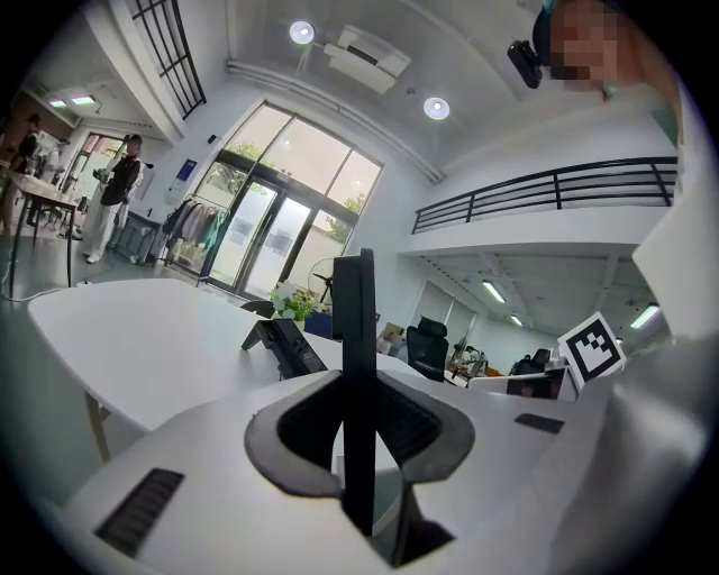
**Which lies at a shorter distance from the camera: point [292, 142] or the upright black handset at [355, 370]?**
the upright black handset at [355, 370]

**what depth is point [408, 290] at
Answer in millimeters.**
about 4158 mm

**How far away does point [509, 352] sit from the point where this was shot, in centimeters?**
about 407.7 cm

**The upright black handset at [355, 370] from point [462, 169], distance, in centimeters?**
about 492.8 cm

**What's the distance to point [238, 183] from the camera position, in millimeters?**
about 2812 mm

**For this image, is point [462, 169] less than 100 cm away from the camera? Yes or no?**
no

